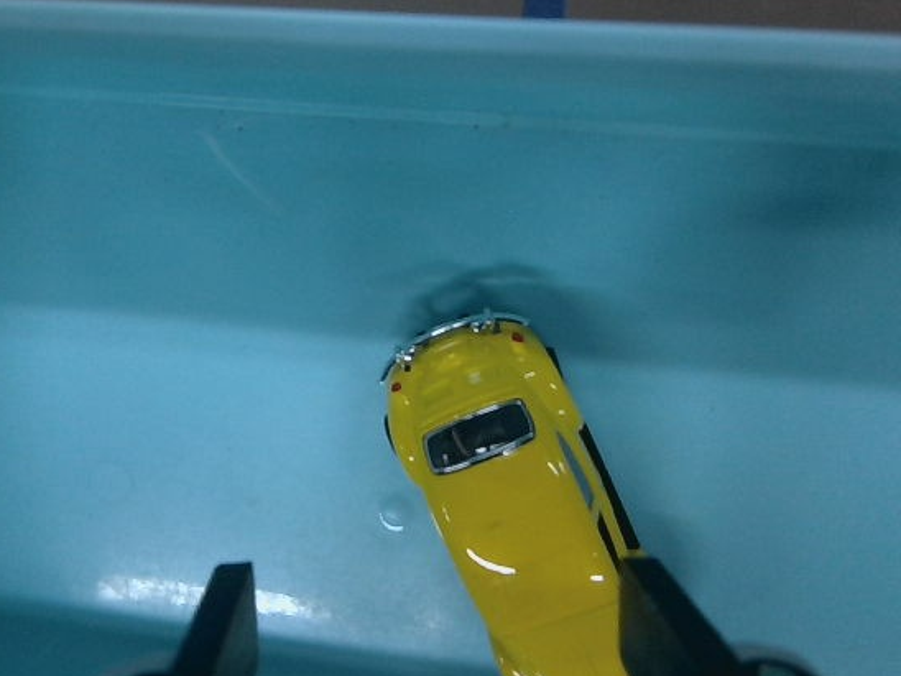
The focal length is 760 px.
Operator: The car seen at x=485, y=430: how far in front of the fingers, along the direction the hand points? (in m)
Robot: 0.016
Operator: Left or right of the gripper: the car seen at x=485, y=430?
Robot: right
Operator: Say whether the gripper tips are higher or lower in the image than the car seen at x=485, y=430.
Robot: lower
